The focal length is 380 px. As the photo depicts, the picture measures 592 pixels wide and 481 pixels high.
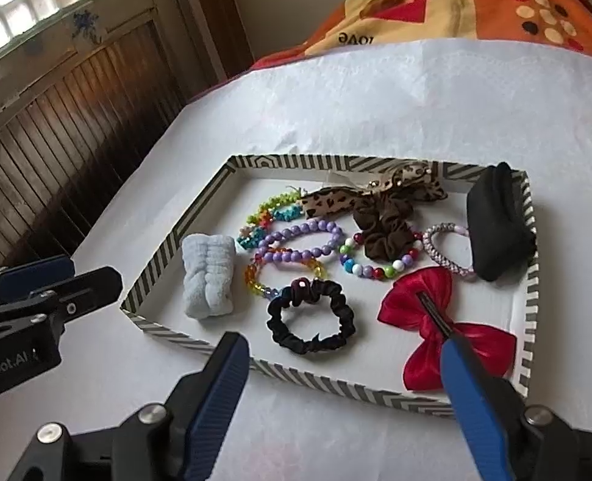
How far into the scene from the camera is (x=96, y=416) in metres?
0.28

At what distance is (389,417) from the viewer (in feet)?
0.74

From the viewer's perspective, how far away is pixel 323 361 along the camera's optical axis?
26.8cm

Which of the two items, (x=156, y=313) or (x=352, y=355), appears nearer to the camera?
(x=352, y=355)

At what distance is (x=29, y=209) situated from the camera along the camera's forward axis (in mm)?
491

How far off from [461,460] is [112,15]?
0.80 m

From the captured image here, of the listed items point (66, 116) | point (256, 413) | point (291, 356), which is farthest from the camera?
point (66, 116)

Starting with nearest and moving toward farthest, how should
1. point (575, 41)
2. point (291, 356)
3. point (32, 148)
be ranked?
point (291, 356) → point (575, 41) → point (32, 148)

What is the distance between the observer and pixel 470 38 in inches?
17.15

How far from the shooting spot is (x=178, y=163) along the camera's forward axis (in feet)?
1.76

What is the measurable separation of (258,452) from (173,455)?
0.19m

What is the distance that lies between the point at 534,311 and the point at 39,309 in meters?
0.28

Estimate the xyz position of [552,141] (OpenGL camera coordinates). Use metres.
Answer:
(0.293, 0.118, -0.348)

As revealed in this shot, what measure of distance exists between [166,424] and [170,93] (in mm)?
800

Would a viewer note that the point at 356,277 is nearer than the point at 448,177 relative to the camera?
Yes

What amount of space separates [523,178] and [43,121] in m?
0.67

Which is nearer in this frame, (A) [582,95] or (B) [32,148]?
(A) [582,95]

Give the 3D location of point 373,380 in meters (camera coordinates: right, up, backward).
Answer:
(0.053, -0.099, -0.248)

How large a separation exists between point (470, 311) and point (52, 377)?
0.42 metres

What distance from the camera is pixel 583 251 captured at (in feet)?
0.85

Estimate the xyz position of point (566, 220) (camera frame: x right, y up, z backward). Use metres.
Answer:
(0.255, 0.020, -0.286)

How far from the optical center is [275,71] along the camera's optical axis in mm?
537

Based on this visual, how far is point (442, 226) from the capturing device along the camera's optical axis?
316mm
